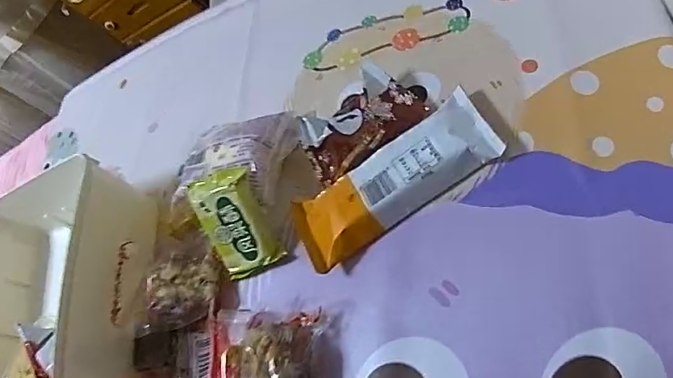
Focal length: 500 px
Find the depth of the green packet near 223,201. Approximately 29.6 centimeters.
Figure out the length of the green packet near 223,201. Approximately 6.9 centimeters.
